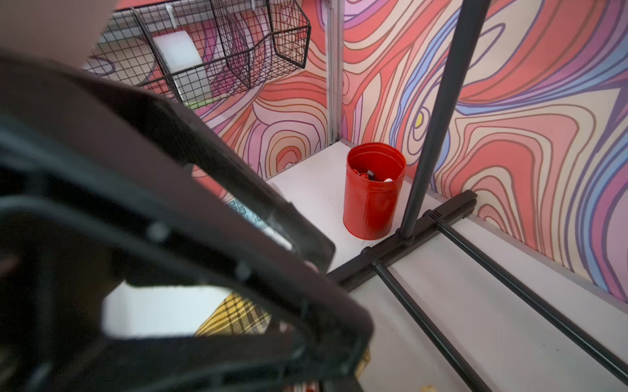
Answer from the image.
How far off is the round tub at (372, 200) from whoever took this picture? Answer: It's 15.3 in away.
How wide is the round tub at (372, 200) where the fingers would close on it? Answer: Something like 3.7 in.
